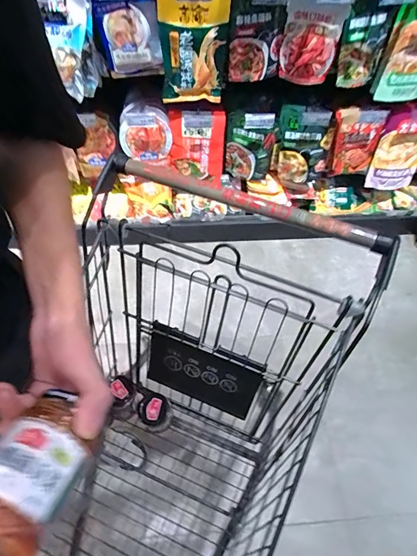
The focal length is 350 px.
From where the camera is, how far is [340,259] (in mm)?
1494

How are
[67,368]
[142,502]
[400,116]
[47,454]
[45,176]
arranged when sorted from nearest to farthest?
1. [47,454]
2. [67,368]
3. [45,176]
4. [142,502]
5. [400,116]

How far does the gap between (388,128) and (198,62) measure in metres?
0.783

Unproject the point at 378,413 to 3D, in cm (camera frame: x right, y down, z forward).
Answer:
(57.5, 46.0, 117.1)

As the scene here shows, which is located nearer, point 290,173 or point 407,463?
point 407,463

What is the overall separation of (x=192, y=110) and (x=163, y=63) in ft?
0.532

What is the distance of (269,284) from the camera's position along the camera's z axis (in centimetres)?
49.8

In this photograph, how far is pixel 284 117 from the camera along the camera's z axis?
1.224 meters

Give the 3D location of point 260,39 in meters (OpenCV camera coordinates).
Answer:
(0.151, -0.695, 1.010)

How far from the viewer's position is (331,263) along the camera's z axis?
152.6 centimetres

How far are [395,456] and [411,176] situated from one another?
3.307 ft

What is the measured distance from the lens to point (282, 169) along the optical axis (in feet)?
4.505

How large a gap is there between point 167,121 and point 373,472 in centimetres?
132.4

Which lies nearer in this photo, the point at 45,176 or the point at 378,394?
the point at 45,176

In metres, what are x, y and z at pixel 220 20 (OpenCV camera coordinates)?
(0.031, -0.689, 0.925)

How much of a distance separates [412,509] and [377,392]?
1.126ft

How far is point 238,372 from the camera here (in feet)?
2.039

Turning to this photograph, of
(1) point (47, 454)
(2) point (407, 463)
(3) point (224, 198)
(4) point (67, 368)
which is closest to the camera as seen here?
(1) point (47, 454)

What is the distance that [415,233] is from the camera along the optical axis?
1526 mm

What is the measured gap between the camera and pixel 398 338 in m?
1.319

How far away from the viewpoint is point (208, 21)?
3.017 ft

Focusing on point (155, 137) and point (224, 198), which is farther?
point (155, 137)

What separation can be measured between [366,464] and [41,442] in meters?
1.147
